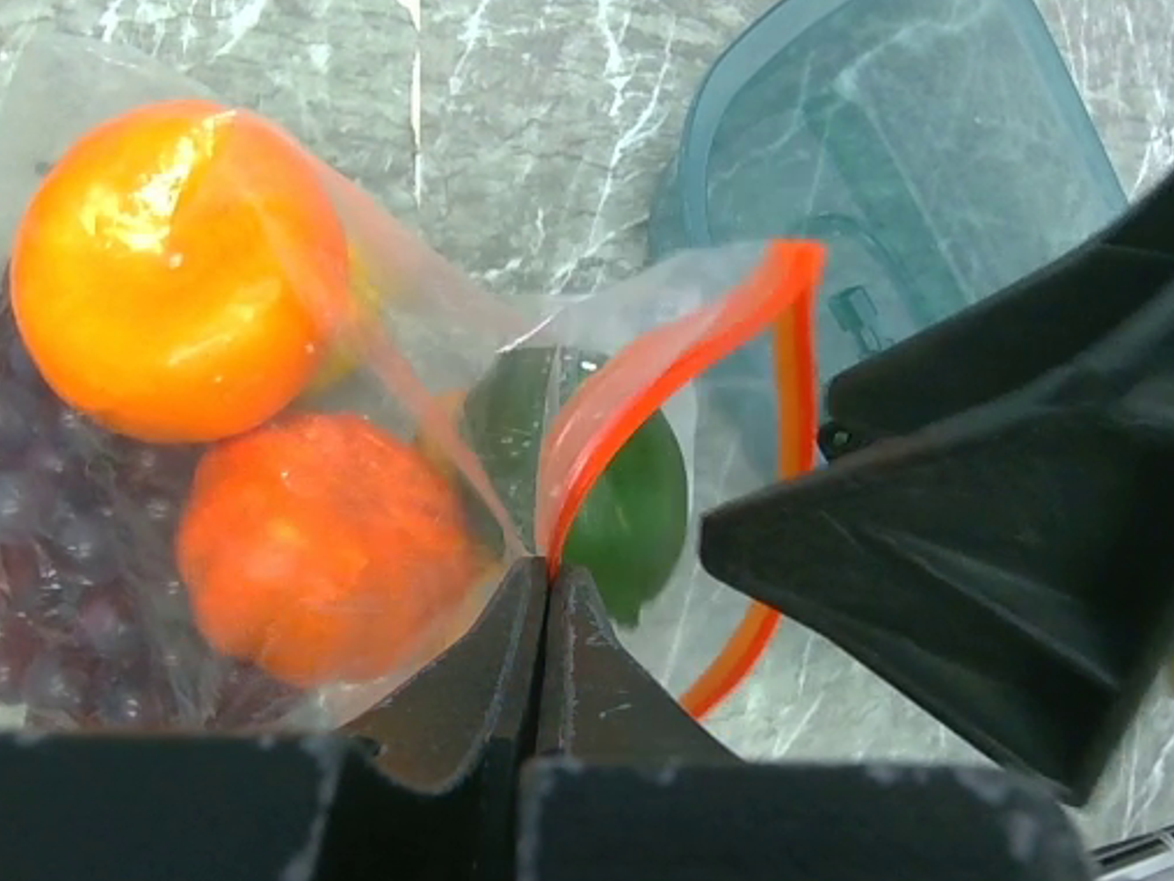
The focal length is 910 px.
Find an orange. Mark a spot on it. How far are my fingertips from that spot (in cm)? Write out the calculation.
Where the fingertips would meet: pixel (556, 585), depth: about 14.9 cm
Orange: pixel (182, 251), depth: about 22.1 cm
Forward = object depth - fingertip depth = 22.1 - 14.9 = 7.2 cm
Right of the fingertips: about -9.5 cm
Down from the fingertips: about -7.3 cm
Distance = sqrt(forward^2 + right^2 + down^2) = sqrt(7.2^2 + (-9.5)^2 + (-7.3)^2) = 14.0 cm
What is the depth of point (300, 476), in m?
0.241
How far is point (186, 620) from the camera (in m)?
0.257
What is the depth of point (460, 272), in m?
0.360
